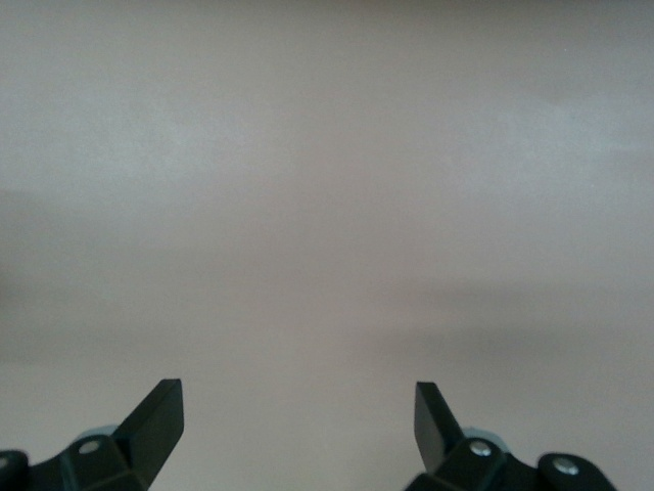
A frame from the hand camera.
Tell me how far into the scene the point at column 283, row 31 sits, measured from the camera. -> 20.9 inches, roughly.
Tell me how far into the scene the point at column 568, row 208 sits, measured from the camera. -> 22.3 inches, roughly.
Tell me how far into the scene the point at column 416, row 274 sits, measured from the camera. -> 22.6 inches, roughly.
